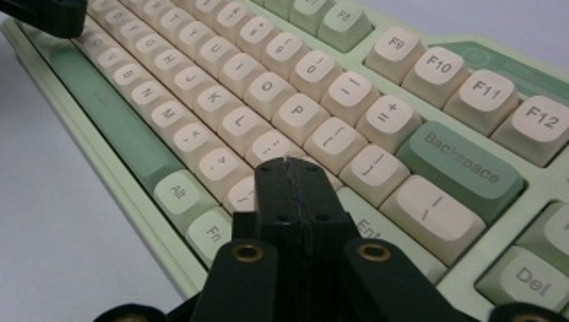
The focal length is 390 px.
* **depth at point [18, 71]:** 24 centimetres
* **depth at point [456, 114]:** 14 centimetres
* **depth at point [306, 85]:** 16 centimetres
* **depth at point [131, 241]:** 17 centimetres
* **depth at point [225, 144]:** 16 centimetres
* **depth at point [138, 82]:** 18 centimetres
